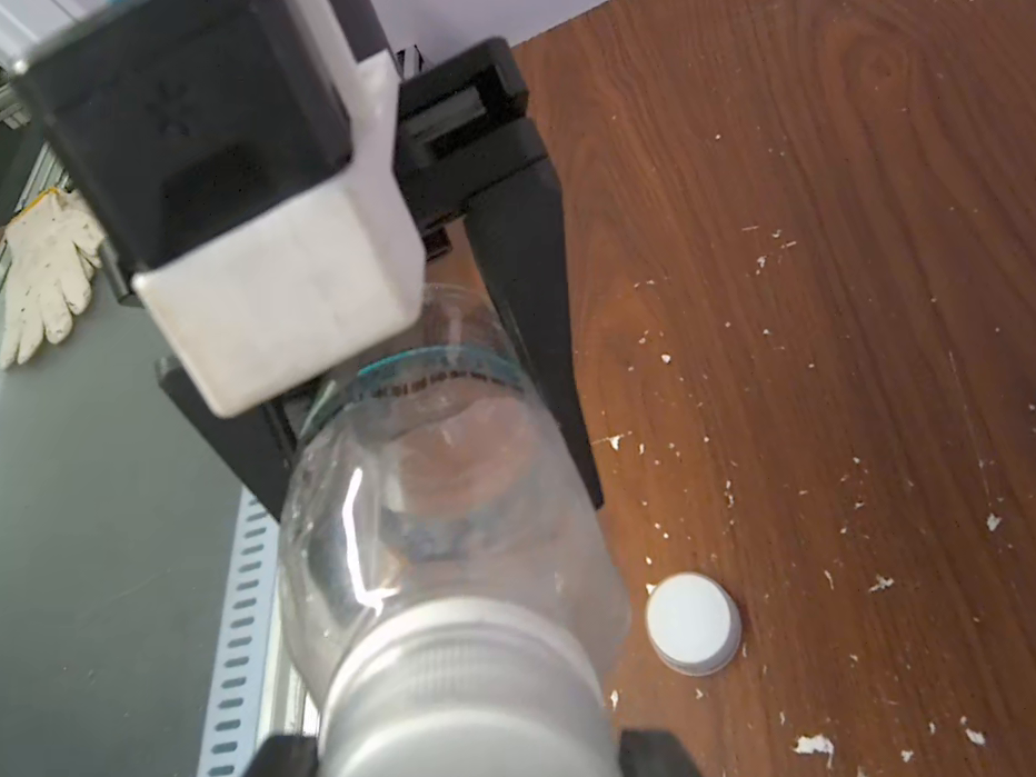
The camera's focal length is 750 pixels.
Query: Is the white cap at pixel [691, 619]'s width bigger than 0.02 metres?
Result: yep
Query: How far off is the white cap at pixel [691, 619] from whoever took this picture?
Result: It's about 13.1 inches away.
